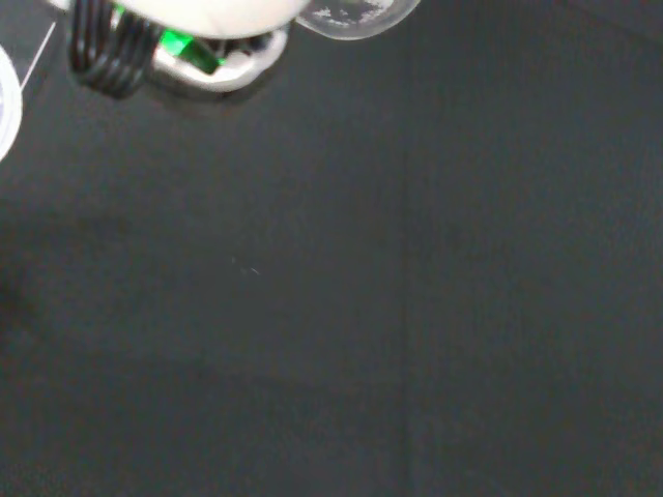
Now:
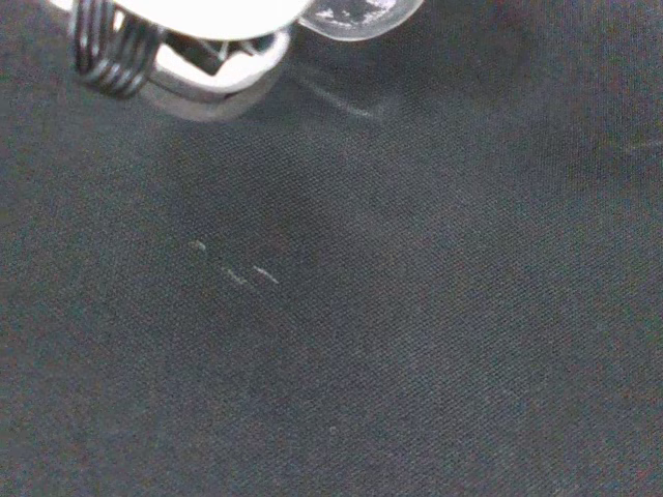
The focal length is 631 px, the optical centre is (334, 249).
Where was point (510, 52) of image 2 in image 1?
[349, 193]
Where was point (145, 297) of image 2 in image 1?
[216, 274]
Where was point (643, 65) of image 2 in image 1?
[401, 200]
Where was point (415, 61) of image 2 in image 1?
[313, 194]
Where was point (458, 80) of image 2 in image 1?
[329, 202]
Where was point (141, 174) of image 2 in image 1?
[213, 231]
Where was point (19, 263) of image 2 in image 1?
[172, 259]
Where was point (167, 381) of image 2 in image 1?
[225, 303]
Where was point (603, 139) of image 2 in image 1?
[384, 227]
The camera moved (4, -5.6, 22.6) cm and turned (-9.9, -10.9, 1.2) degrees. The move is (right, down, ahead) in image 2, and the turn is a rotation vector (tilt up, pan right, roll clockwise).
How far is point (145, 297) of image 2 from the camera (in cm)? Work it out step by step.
Match in image 1: (216, 274)
Lens distortion: small
Without the rotation = (216, 274) rotated by (9.9, 10.9, -1.2) degrees = (337, 166)
Disparity in x = 337 - 145 = 192 px
Pixels from centre = 337 - 334 = 3 px
Depth = (focal length * move right - pixels from centre * move ahead) / disparity = (631 * 4 - 3 * 22.6) / 192 = (2524 - 67.8) / 192 = 2456.2 / 192 = 12.8 cm
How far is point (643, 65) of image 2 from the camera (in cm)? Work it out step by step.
Match in image 1: (401, 200)
Lens distortion: small
Without the rotation = (401, 200) rotated by (9.9, 10.9, -1.2) degrees = (528, 80)
Disparity in x = 528 - 643 = -115 px
Pixels from centre = 528 - 334 = 194 px
Depth = (focal length * move right - pixels from centre * move ahead) / disparity = (631 * 4 - 194 * 22.6) / (-115) = (2524 - 4384.4) / (-115) = -1860.4 / (-115) = 16.2 cm
